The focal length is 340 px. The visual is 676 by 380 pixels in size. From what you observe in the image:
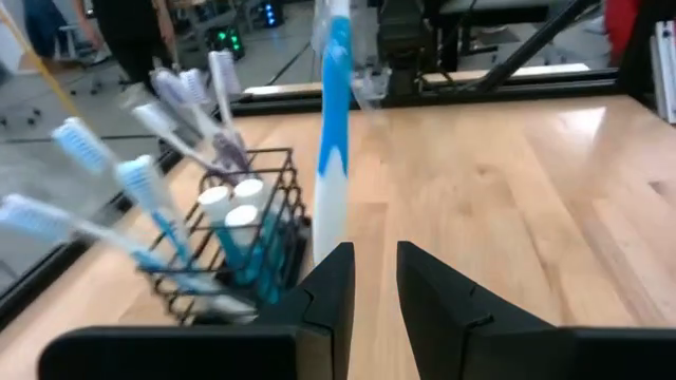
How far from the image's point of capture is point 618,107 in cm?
52.6

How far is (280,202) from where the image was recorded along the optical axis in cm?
29.8

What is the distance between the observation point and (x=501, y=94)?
1.945ft

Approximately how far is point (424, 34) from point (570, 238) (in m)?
0.411

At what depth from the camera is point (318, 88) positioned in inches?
29.28

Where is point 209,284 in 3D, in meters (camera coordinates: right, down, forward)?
(-0.088, 0.061, 0.229)

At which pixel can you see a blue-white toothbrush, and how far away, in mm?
(332, 126), 128 mm

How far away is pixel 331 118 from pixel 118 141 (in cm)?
359.3

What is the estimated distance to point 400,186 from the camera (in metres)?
0.431

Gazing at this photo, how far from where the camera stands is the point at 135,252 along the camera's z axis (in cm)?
20.8

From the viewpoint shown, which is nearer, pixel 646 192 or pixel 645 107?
pixel 646 192

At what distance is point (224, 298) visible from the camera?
23.5 centimetres

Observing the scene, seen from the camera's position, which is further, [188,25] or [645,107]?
[188,25]

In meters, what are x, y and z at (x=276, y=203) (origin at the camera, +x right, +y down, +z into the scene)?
(-0.055, 0.008, 0.292)

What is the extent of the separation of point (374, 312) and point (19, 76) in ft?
19.313

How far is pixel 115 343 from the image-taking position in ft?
0.116

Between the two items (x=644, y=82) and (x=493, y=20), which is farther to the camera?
(x=493, y=20)

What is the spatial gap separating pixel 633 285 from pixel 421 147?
0.296 m
